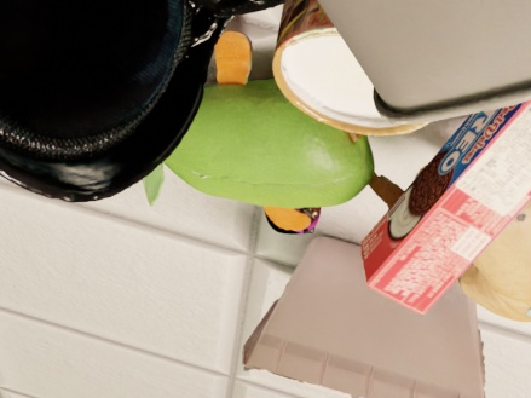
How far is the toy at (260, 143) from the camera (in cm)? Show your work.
Opposite edges: (205, 92), (375, 185)
Physical size ≈ 15.4 cm
Size in the image = sqrt((375 - 205)^2 + (185 - 92)^2) = 194 px
Focal length ≈ 1110 px
Depth = focal length * physical size / size in the image = 1110 * 15.4 / 194 = 88.1 cm
